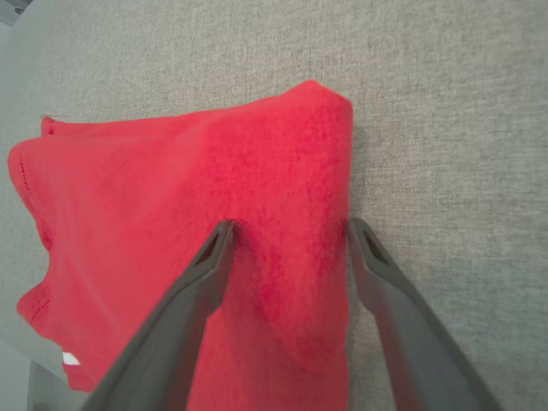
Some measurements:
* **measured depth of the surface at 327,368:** 10.8 cm
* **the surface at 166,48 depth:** 18.9 cm
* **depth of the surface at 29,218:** 26.1 cm
